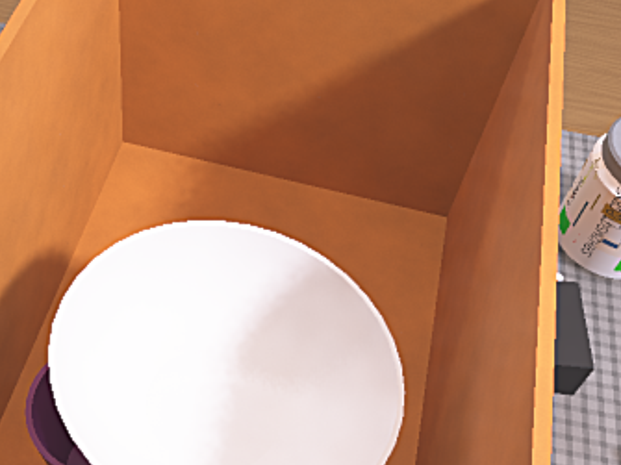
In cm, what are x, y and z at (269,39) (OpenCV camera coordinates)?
(-2.6, -12.2, 58.4)

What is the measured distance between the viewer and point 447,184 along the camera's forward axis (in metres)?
0.653

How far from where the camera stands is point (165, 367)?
470 mm

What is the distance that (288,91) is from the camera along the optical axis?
0.614m

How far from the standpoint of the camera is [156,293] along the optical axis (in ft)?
1.563

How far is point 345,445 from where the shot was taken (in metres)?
0.446

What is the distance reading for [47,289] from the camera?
22.21 inches

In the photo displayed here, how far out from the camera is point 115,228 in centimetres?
62.8

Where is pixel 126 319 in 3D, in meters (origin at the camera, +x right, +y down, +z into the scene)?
(-0.095, 0.045, 0.465)

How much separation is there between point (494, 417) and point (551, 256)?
0.072 m

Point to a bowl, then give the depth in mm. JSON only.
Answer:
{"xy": [227, 377], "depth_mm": 476}

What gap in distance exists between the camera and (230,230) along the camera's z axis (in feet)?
1.577
